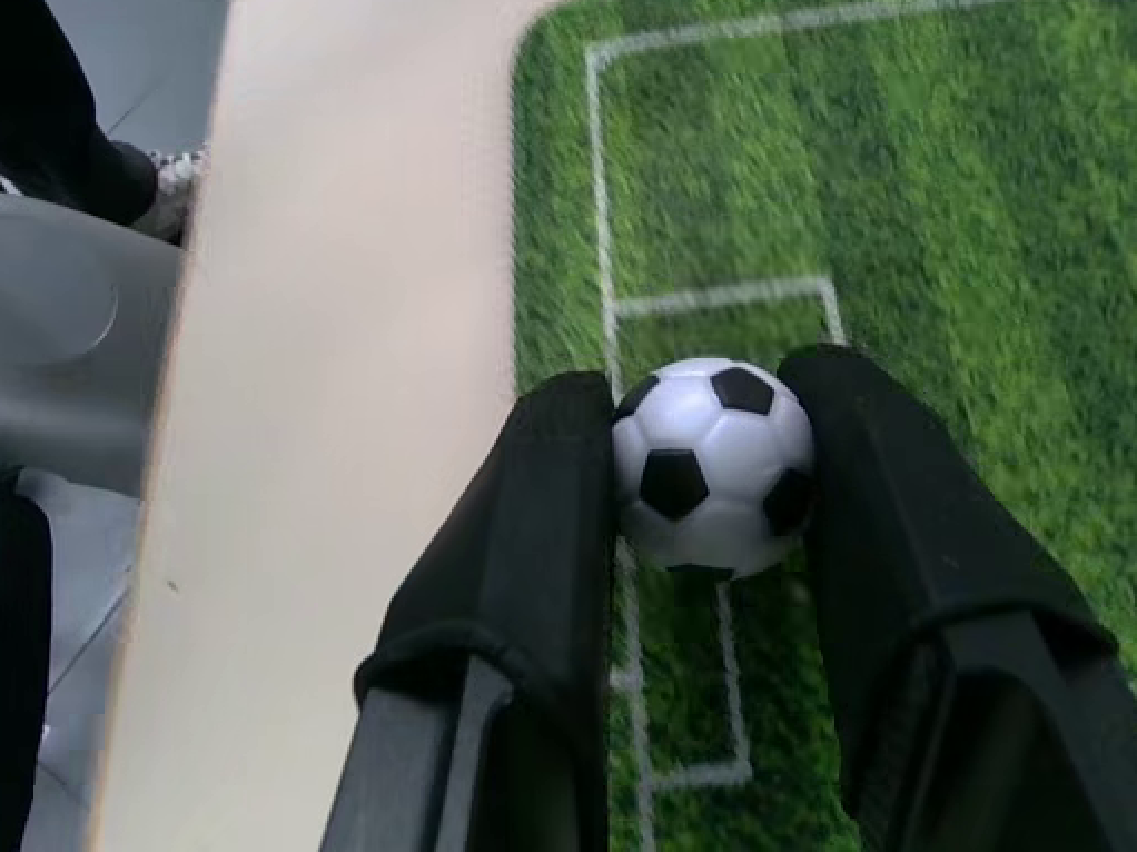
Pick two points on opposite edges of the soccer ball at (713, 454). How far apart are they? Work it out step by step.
Actual size: about 2.0 cm
Edge pixels: (713, 359), (713, 568)
Size in pixels = 568 - 359 = 209 px
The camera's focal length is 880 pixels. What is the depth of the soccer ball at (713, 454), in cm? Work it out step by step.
Distance = focal length * actual size / size in pixels = 880 * 2.0 / 209 = 8.4 cm
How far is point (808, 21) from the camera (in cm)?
14.2
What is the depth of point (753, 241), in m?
0.12
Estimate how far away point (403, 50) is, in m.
0.15
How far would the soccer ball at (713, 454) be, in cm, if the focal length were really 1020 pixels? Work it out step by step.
Distance = focal length * actual size / size in pixels = 1020 * 2.0 / 209 = 9.8 cm
